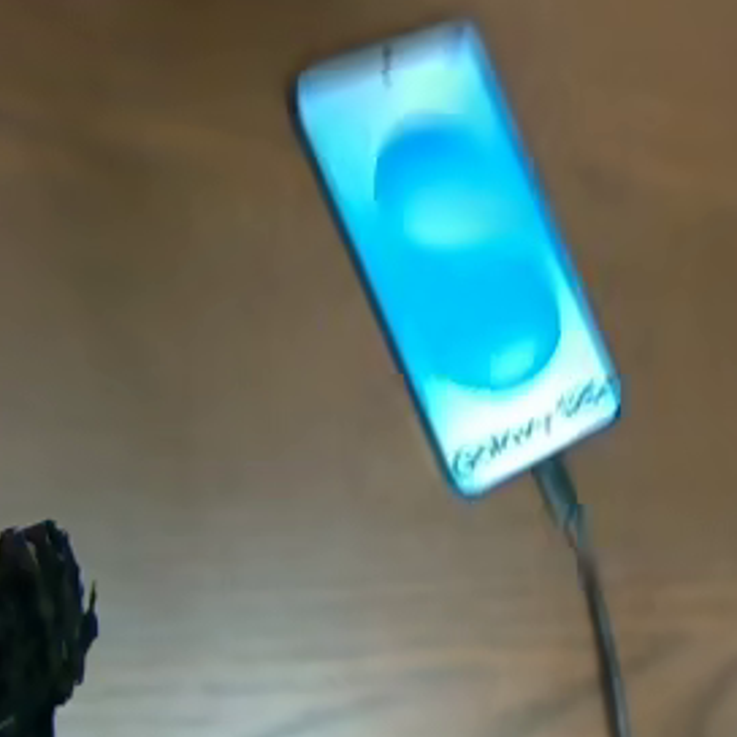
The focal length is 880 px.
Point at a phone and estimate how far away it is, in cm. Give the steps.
Location: (421, 161)
Edge pixels: (374, 47), (543, 458)
Size in pixels = √((543 - 374)² + (458 - 47)²) = 444 px
Physical size ≈ 16.1 cm
Depth = focal length × physical size / size in pixels = 880 × 16.1 / 444 = 31.9 cm
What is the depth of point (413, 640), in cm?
30.9
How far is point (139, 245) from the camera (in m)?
0.286
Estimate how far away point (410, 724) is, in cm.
30.6
